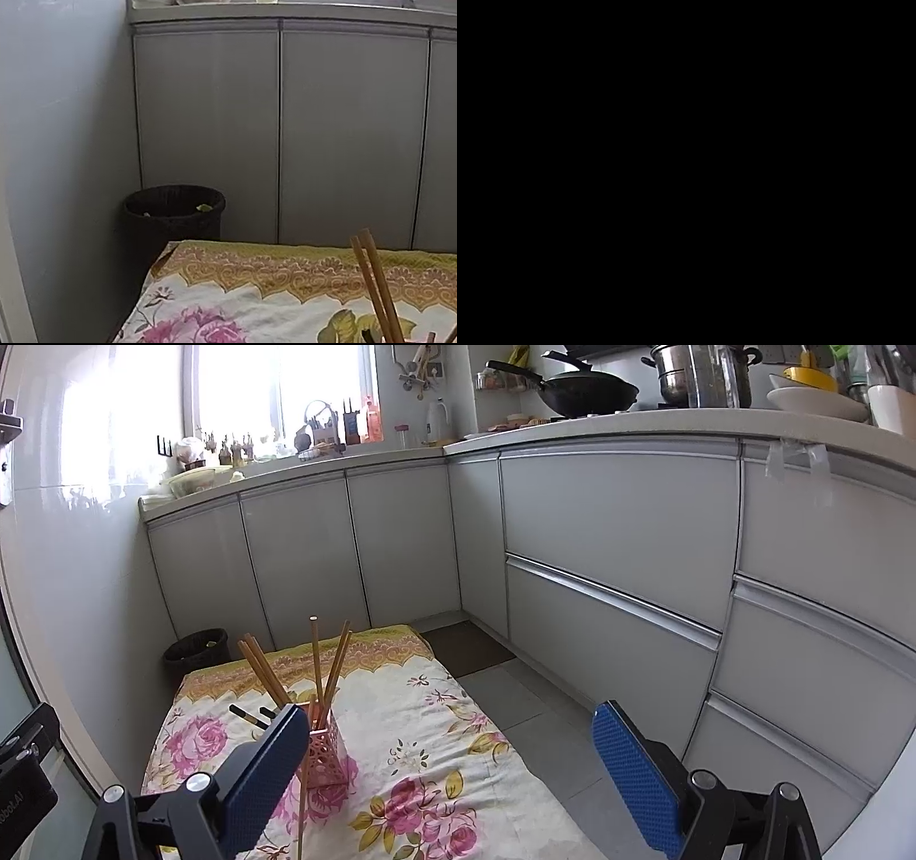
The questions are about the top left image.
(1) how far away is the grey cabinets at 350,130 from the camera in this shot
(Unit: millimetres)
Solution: ~1255 mm
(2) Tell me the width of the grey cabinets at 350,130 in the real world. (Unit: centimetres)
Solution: ~39.3 cm
